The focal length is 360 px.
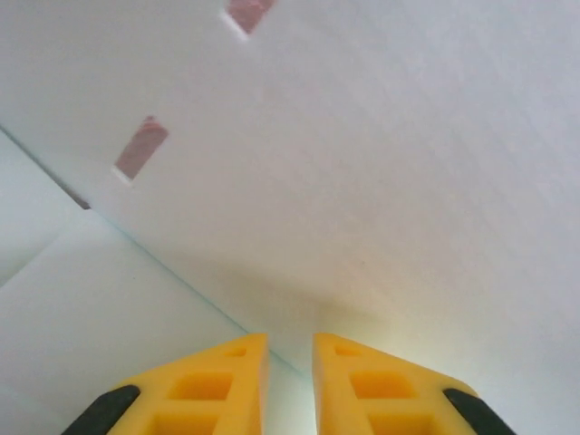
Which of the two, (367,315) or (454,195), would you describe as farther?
(367,315)

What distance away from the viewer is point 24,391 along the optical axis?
71mm

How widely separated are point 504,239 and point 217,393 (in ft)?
0.218

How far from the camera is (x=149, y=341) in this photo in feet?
0.284

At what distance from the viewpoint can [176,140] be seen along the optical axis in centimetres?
7.6

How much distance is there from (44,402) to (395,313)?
0.261 feet

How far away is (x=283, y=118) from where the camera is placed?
0.228 feet

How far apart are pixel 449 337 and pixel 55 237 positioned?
0.099 meters

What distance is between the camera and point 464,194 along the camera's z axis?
7.0cm

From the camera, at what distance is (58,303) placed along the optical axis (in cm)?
7.9

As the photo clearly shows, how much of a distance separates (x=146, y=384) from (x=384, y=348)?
6.1cm

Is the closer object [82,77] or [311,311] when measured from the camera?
[82,77]

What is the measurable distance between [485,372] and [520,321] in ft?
0.063

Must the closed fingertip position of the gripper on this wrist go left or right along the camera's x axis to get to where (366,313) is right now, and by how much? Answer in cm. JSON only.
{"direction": "right", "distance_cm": 1.9}

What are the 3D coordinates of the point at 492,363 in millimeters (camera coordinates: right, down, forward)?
(53, 37, 91)

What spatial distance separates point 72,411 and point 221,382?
3.3cm

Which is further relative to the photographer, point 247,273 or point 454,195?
point 247,273

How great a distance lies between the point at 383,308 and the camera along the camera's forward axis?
0.089m

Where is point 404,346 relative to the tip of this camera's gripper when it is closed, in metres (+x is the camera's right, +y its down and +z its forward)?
(0.030, -0.001, 0.000)

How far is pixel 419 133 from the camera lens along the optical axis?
0.216 ft

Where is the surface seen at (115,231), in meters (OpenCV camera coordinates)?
(-0.044, 0.003, 0.091)

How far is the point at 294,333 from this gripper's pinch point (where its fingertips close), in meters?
0.006

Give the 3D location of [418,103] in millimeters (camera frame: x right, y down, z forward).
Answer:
(24, -20, 63)

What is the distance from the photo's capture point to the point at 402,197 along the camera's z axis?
73 mm
